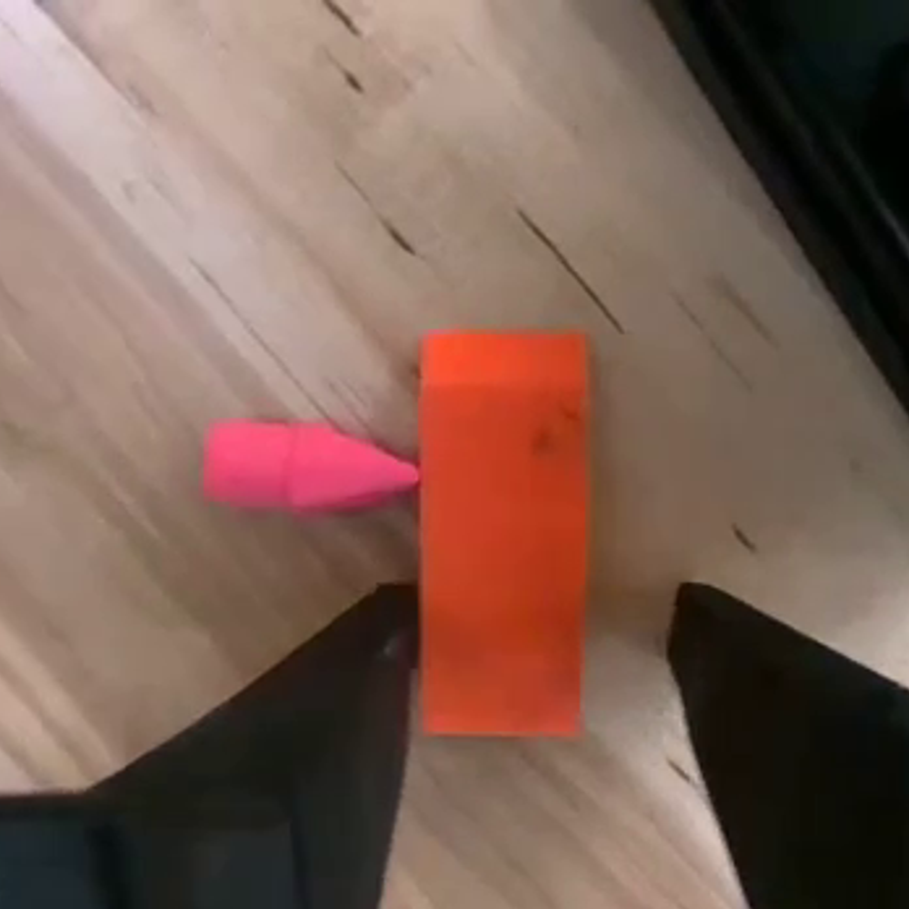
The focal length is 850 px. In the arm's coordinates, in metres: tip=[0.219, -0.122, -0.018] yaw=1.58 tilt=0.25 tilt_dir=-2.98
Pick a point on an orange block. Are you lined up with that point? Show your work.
Orange block: pixel (502, 531)
Spot straight below the gripper: (558, 612)
Error right in the picture: about -0.008 m
Error up in the picture: about 0.012 m
Picture right, in the arm's axes = (cos(yaw), sin(yaw)) = (cos(1.58), sin(1.58)) = (-0.009, 1.000)
Picture up, in the arm's axes = (-sin(yaw), cos(yaw)) = (-1.000, -0.009)
Move = error right * picture right + error up * picture up = -0.008 * (-0.009, 1.000) + 0.012 * (-1.000, -0.009) = (-0.012, -0.008) m
Target = tip + move = (0.219, -0.122) + (-0.012, -0.008) = (0.207, -0.130) m
Length of the move = sqrt((-0.012)^2 + (-0.008)^2) = 0.014 m
Lined up (within 0.02 m)? 0.014 < 0.02, so yes
